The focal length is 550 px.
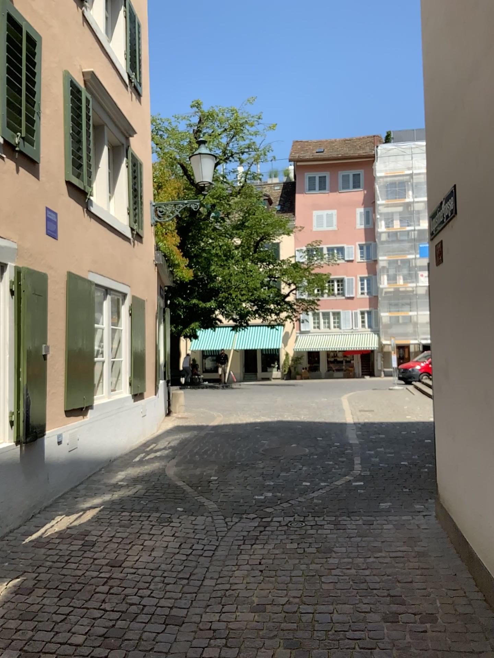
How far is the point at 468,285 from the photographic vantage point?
369 centimetres

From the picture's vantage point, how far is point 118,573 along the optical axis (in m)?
3.76

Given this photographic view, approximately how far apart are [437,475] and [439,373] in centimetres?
79

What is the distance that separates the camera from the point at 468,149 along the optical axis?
11.1ft

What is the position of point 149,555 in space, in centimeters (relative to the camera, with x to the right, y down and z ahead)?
(-73, 168, 405)

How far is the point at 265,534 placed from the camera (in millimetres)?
4402

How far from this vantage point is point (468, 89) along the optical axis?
3.29m

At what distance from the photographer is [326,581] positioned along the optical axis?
354 centimetres

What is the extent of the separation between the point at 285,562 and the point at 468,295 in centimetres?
223

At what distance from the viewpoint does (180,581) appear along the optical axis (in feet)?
12.0

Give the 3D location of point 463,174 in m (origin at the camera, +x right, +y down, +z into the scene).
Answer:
(1.36, -0.96, 3.49)

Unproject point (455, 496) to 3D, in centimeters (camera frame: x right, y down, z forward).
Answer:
(143, 117, 380)

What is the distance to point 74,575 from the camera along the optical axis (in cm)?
371

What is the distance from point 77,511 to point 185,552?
1.35 meters

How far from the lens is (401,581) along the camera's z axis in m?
3.47
